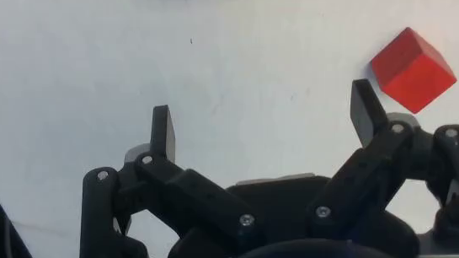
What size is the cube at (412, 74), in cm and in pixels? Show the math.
Real size ~ 6.8 cm
Edge pixels: (386, 45), (435, 99)
Apparent size = sqrt((435 - 386)**2 + (99 - 45)**2) = 73 px
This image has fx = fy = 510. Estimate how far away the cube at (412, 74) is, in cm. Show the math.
Distance from the camera = focal length * real size / apparent size = 510 * 6.8 / 73 = 47.5 cm
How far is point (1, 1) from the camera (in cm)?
47.6
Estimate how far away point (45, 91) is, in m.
0.54
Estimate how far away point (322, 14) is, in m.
0.48
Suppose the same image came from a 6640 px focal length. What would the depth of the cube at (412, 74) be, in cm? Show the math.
Distance from the camera = focal length * real size / apparent size = 6640 * 6.8 / 73 = 618.5 cm
